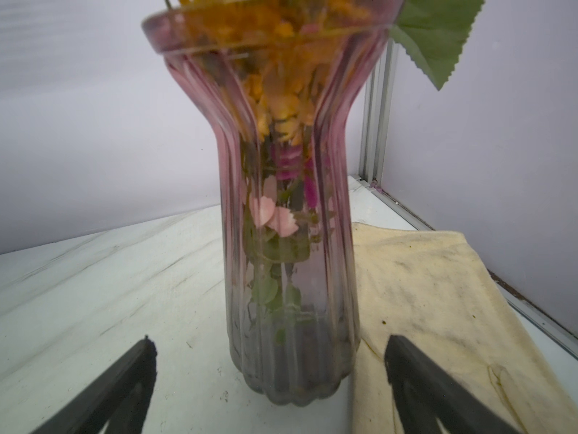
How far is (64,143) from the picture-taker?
1.061 ft

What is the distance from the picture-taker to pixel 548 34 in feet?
0.754

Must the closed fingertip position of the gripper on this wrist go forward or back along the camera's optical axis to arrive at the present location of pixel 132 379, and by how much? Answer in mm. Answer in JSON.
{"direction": "back", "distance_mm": 18}

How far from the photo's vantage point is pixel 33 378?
18.9 centimetres

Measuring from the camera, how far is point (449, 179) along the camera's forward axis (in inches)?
13.79

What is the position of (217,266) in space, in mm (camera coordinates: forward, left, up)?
(291, 89, -56)

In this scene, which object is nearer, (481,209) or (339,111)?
(339,111)

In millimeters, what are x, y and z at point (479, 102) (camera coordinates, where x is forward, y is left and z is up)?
(295, -216, 122)

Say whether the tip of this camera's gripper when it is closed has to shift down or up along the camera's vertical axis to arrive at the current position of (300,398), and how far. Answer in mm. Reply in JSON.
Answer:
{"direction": "down", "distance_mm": 61}

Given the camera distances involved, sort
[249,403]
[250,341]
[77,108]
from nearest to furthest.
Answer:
[250,341]
[249,403]
[77,108]

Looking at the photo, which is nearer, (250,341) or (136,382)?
(136,382)

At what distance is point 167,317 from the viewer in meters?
0.235

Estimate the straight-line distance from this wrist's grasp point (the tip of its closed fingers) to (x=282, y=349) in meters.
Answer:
0.063

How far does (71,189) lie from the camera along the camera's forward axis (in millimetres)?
353

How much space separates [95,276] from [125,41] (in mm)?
284

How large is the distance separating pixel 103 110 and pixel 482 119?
0.485 m

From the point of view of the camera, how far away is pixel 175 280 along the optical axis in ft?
0.895

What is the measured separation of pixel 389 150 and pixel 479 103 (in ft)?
0.510

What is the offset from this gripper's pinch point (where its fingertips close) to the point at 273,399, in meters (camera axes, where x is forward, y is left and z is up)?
(0.068, 0.003, -0.064)

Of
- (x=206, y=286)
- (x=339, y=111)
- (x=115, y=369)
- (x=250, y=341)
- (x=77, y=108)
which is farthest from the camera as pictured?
(x=77, y=108)

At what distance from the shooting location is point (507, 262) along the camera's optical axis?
28.9 centimetres

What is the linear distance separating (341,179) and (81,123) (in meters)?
0.388

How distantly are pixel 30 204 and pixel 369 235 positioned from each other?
506 millimetres

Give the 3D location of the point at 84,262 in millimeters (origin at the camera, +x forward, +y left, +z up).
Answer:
(305, 276, -56)

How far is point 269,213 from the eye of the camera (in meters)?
0.114

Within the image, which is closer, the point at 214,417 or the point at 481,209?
the point at 214,417

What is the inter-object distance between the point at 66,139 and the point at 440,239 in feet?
1.689
